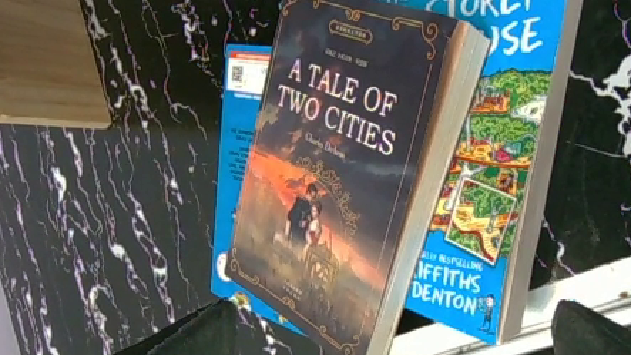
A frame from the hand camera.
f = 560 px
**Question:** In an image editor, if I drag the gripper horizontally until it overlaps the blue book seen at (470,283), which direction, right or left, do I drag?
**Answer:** right

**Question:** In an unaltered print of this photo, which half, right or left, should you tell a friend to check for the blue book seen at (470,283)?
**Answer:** right

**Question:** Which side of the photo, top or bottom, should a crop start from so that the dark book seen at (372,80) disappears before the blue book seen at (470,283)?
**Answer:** top

